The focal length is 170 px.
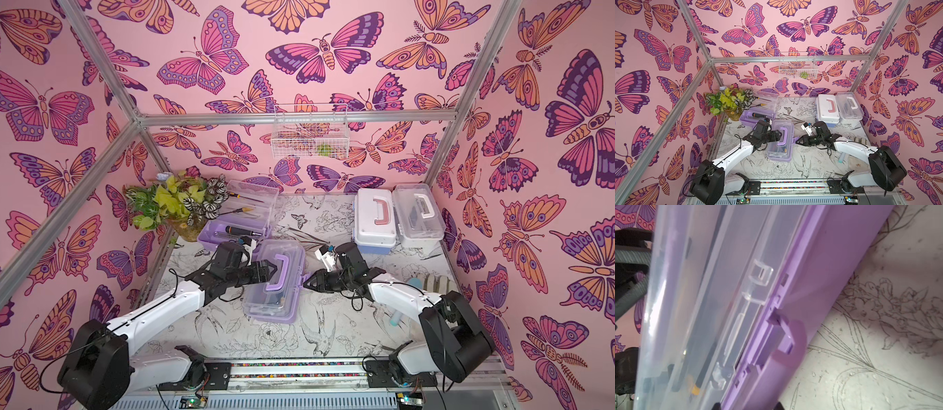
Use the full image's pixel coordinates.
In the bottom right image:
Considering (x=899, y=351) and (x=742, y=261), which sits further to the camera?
(x=899, y=351)

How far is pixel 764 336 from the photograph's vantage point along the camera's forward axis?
92mm

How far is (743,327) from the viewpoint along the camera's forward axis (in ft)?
0.305

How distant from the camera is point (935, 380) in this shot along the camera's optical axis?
0.132m

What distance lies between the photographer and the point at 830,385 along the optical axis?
0.173 m

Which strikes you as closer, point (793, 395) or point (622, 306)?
point (622, 306)

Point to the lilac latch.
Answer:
[784,354]

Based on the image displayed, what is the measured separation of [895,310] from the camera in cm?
14.6

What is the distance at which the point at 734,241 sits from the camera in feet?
0.251

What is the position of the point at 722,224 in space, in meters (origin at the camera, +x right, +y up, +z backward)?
(-0.024, 0.033, -0.071)

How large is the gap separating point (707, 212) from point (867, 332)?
144 mm

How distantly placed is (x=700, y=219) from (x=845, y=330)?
0.472 ft

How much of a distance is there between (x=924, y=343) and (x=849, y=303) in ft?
0.177

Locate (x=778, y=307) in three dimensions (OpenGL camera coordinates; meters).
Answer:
(-0.001, 0.000, -0.096)

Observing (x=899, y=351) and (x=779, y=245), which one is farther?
(x=899, y=351)

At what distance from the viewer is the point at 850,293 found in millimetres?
167

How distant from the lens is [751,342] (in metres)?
0.095
